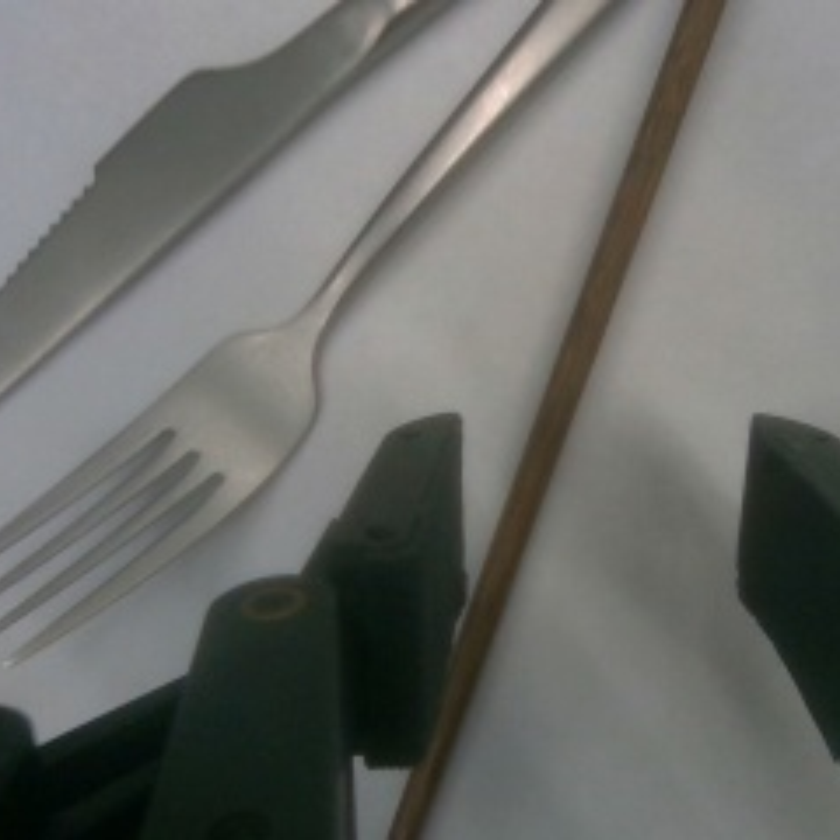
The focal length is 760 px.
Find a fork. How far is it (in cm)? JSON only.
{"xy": [197, 453], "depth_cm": 13.2}
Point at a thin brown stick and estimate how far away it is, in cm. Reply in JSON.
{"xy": [691, 40], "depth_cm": 13.0}
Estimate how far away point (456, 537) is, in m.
0.09
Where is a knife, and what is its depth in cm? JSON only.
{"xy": [232, 113], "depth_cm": 13.3}
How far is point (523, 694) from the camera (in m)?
0.13
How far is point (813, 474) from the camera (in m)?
0.08
